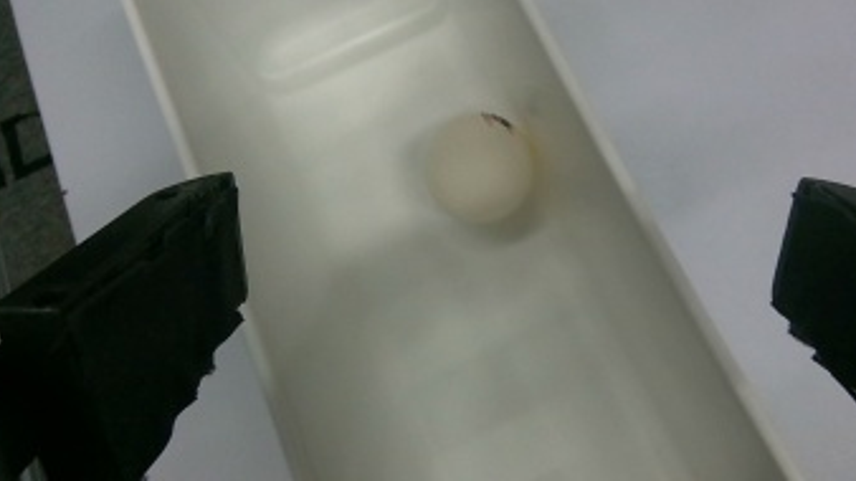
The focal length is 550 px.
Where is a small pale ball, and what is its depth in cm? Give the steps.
Location: (482, 168)
Opposite edges: (479, 112), (479, 224)
Size in the image = 224 - 112 = 112 px
Actual size ≈ 4.5 cm
Depth = focal length * actual size / size in the image = 550 * 4.5 / 112 = 22.1 cm
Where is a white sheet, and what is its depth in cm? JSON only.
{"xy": [781, 36], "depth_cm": 22.7}
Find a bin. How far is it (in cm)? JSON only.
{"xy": [302, 13], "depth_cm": 23.0}
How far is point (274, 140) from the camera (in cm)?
22.9
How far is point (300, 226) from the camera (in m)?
0.221
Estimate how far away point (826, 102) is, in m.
0.219
